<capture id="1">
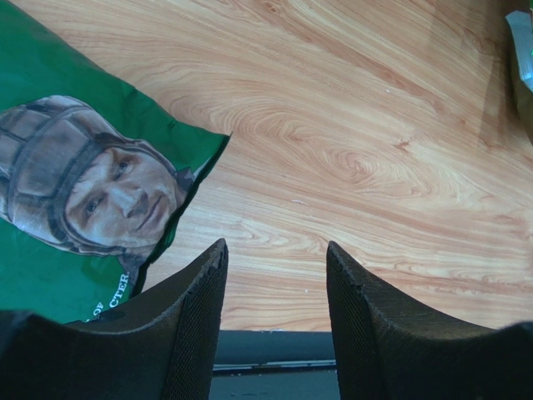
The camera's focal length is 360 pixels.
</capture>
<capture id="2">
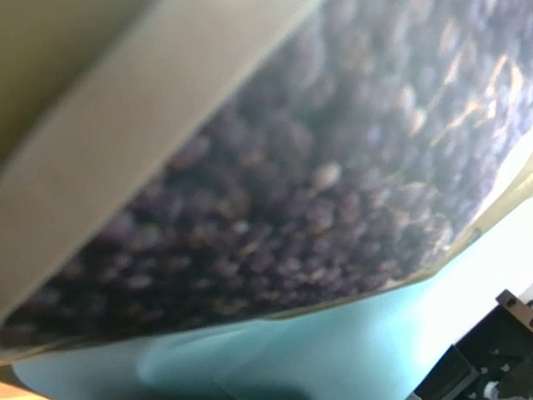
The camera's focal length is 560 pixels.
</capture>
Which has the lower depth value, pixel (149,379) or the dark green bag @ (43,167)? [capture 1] pixel (149,379)
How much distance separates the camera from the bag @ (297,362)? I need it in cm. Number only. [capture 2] 6.3
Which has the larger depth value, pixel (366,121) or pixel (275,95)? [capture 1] pixel (366,121)
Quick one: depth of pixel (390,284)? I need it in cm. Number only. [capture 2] 6.4
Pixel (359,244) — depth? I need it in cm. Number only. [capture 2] 6.0
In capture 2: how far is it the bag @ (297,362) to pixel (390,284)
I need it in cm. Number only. 1.4
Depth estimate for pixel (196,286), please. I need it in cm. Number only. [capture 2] 5.7
